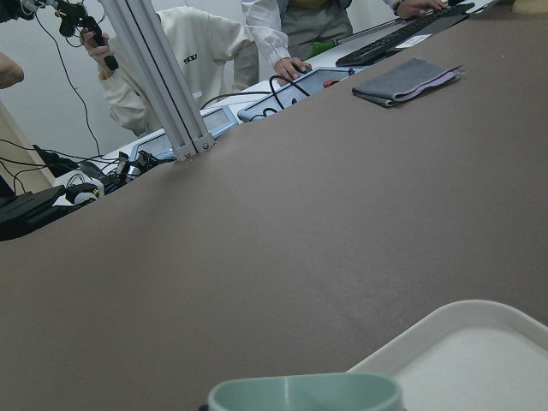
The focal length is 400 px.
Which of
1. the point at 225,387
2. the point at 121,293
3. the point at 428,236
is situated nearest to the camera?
the point at 225,387

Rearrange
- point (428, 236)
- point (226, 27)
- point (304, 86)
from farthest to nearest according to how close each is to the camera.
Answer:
point (226, 27) → point (304, 86) → point (428, 236)

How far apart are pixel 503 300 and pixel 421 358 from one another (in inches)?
2.64

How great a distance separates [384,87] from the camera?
597 mm

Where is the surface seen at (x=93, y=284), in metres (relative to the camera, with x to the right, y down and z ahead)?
(-0.194, 0.083, 0.428)

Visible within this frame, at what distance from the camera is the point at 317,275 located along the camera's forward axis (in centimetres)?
32.5

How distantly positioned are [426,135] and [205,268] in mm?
290

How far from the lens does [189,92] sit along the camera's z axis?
61.5cm

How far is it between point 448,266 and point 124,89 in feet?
4.494

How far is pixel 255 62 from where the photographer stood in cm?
169.4

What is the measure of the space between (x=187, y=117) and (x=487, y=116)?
16.52 inches

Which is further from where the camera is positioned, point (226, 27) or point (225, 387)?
point (226, 27)

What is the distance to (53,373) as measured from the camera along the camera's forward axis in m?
0.332

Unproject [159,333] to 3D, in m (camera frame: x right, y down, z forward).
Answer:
(-0.095, 0.104, 0.330)

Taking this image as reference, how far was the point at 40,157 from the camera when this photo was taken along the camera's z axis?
1190mm

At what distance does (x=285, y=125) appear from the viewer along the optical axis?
63.3cm

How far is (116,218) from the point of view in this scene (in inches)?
21.73

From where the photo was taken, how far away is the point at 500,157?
37.7 cm

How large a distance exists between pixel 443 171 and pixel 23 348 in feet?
1.430

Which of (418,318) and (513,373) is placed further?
(418,318)

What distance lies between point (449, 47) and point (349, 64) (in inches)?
18.69

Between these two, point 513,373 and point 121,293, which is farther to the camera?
point 121,293

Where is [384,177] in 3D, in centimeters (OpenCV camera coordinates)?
(11.4, -3.1, 41.3)
